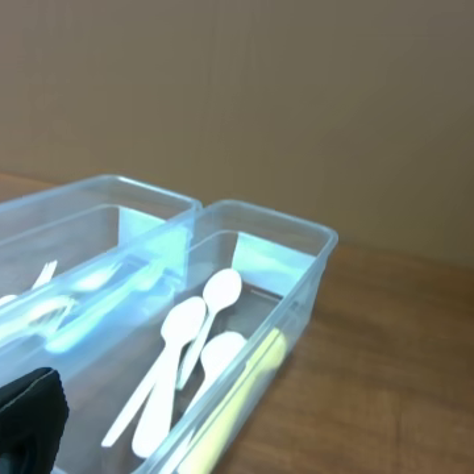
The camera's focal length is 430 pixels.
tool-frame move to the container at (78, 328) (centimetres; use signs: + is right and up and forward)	-15.6, -13.8, 20.6
